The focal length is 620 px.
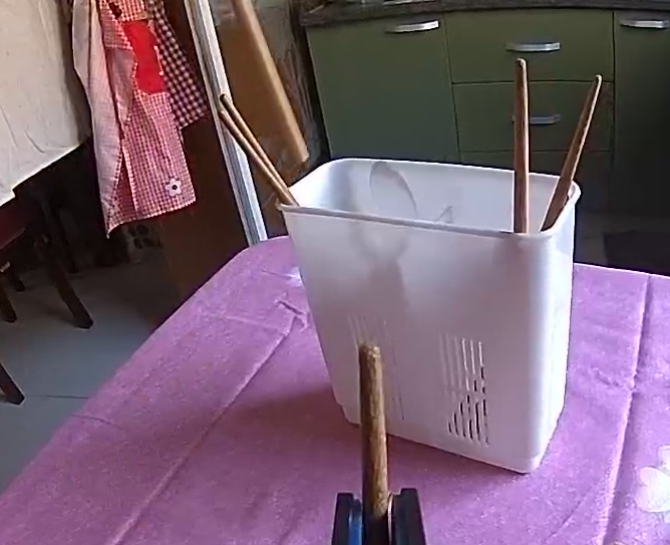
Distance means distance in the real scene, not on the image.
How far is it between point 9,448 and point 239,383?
4.733 ft

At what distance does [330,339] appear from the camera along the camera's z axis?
352 millimetres

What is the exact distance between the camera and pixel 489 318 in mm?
277

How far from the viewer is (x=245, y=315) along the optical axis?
0.527 m

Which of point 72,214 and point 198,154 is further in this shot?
point 72,214

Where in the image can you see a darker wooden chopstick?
(374,428)

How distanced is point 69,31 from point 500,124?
3.942 feet

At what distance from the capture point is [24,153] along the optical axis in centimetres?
114.2

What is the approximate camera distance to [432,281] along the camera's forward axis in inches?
11.17

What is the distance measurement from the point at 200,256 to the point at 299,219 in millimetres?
1283

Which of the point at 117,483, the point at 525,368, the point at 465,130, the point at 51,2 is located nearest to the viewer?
the point at 525,368

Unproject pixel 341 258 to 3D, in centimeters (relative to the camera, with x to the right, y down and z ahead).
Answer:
(0.3, -0.7, 30.8)

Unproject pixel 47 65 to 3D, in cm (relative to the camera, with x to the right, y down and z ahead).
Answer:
(-61.8, -46.5, 118.8)

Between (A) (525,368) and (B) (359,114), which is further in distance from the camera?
(B) (359,114)

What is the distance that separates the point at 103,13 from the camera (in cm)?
116.4

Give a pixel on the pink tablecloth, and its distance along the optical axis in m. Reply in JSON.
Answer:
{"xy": [172, 508], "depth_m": 0.357}

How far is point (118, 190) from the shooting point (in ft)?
4.292

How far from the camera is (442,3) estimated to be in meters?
1.604

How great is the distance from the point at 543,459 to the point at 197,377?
26.5 centimetres
